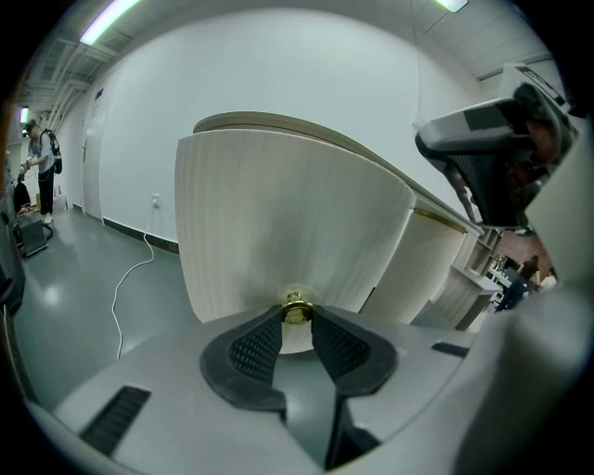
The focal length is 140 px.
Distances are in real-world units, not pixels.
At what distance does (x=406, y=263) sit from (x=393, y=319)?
30.7cm

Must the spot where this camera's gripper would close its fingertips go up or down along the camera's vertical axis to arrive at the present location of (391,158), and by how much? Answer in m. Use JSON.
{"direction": "up", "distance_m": 0.550}

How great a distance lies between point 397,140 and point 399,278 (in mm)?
840

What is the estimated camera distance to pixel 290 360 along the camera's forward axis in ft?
1.702

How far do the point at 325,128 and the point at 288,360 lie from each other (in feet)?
2.636

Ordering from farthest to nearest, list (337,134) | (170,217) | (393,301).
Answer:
(170,217)
(393,301)
(337,134)

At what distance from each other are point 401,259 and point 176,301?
4.058 feet

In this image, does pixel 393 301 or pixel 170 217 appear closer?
pixel 393 301

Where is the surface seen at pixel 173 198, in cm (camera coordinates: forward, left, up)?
(82.6, 91.0, 28.4)

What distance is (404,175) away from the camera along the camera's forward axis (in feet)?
0.750

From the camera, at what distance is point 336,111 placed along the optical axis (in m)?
0.644

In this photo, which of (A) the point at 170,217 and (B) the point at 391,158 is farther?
(A) the point at 170,217

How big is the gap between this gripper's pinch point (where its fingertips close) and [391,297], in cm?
73.4

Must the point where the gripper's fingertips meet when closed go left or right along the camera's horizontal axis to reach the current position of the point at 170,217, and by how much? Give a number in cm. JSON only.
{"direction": "left", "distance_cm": 99.3}

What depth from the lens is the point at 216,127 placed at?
0.172 metres

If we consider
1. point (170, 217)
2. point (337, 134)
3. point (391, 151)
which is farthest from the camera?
point (170, 217)

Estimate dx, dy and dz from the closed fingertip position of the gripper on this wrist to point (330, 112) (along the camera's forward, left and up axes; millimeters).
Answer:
(538, -197, 776)

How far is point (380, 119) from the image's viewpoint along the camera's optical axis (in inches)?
25.05

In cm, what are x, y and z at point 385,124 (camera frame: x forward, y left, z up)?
(64.6, -56.0, 69.7)

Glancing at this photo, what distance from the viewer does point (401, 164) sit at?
72.8 cm

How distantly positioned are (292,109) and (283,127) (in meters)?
0.769

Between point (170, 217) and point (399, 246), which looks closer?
point (399, 246)

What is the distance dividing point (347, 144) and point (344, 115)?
779 millimetres

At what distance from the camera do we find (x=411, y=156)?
2.300ft

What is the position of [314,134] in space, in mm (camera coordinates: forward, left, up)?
(165, -25, 137)

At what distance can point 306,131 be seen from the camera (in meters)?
0.160

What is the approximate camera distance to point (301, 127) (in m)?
0.155
